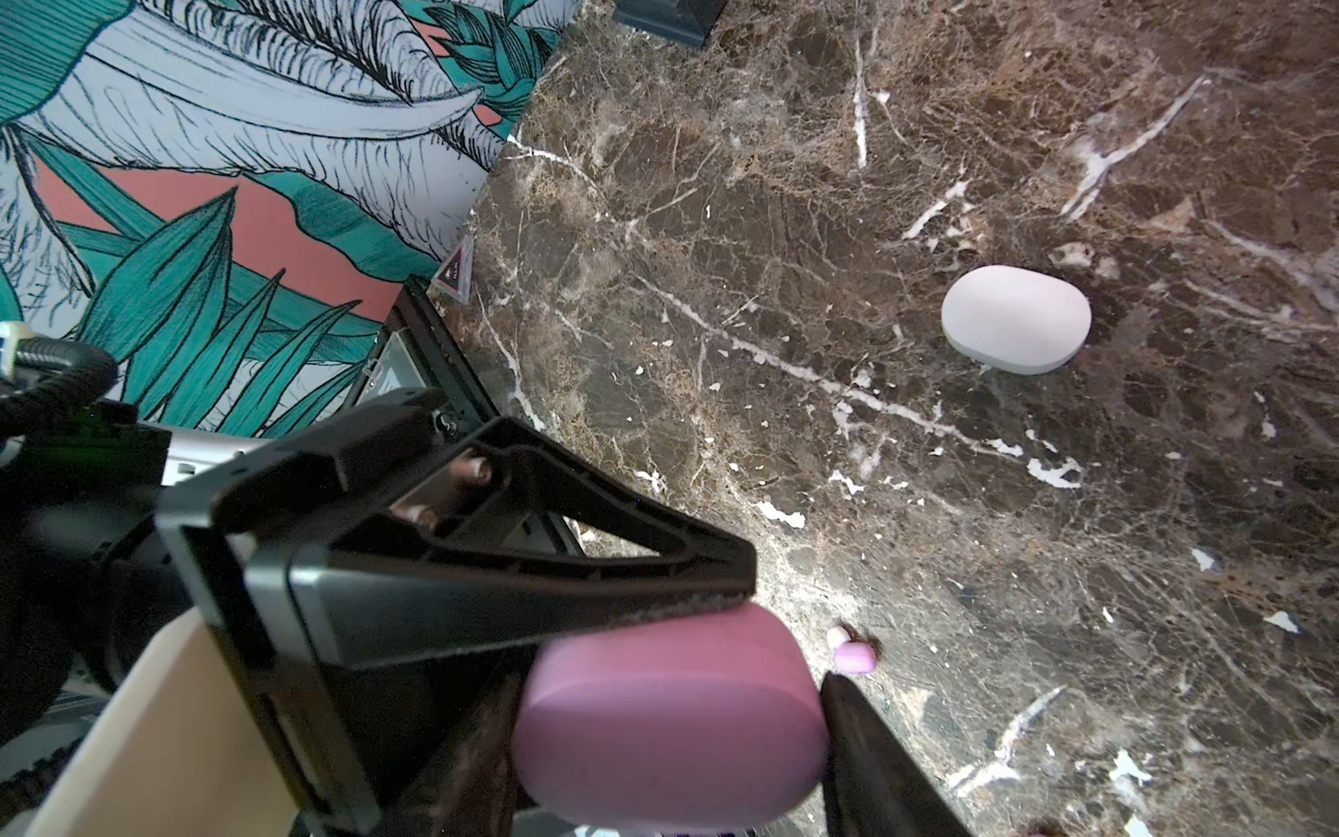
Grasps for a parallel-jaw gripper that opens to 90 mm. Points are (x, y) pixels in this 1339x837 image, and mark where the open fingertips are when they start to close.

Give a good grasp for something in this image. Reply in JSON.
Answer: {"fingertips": [[976, 389], [1043, 266]]}

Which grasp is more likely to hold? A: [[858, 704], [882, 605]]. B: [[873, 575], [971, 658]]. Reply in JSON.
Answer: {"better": "A", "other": "misses"}

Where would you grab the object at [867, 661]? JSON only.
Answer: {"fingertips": [[844, 676], [863, 612]]}

